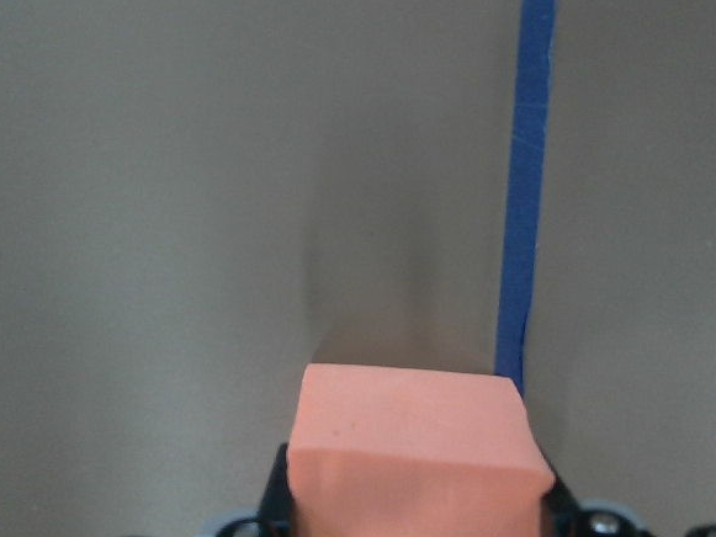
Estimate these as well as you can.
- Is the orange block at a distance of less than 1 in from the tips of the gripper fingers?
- no
